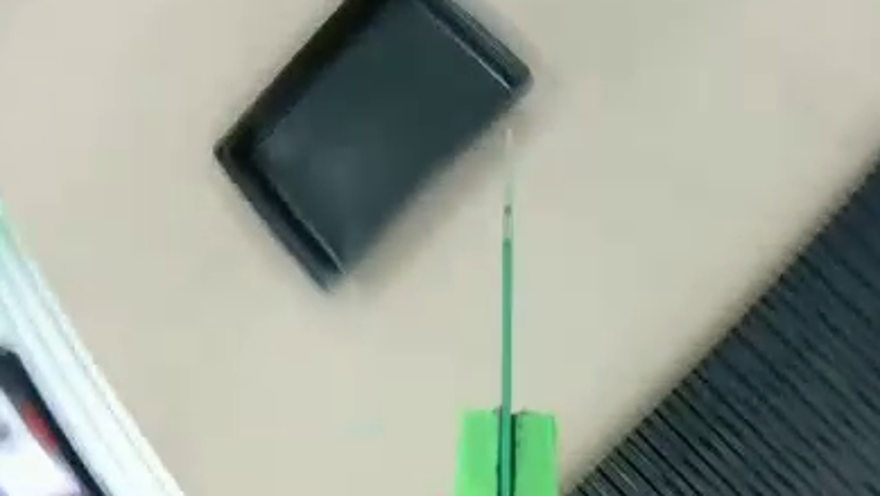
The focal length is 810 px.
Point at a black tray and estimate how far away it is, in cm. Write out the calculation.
Location: (397, 82)
Endpoints: (263, 218), (464, 13)
Apparent size = sqrt((464 - 263)^2 + (218 - 13)^2) = 287 px
Actual size ≈ 18.9 cm
Distance = focal length * actual size / apparent size = 810 * 18.9 / 287 = 53.3 cm
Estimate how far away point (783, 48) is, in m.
0.468
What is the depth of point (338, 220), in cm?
53.9
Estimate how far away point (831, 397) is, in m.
0.419
